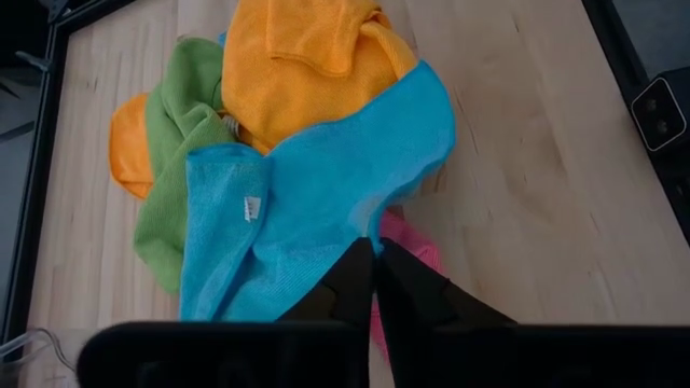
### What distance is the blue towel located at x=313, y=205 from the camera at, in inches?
Roughly 13.2 in

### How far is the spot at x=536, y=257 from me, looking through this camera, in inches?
Roughly 11.2 in

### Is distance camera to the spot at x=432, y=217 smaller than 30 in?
Yes

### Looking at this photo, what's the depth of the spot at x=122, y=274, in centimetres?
Roughly 42.6 cm

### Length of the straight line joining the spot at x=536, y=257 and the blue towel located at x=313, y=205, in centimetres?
Roughly 19.8 cm

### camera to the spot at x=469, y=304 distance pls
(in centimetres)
Roughly 6.5 cm

